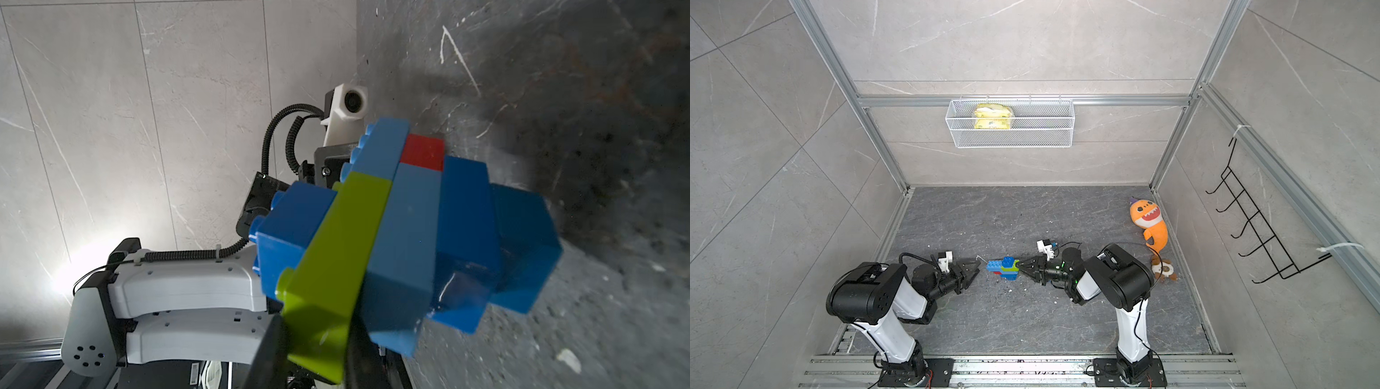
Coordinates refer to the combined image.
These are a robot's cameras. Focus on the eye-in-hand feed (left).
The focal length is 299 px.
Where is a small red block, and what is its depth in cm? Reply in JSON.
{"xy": [422, 154], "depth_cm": 13.6}
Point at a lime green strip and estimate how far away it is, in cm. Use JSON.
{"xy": [335, 273], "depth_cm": 8.2}
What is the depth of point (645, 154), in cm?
9.6
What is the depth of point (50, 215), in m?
0.65
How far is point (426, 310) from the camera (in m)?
0.08
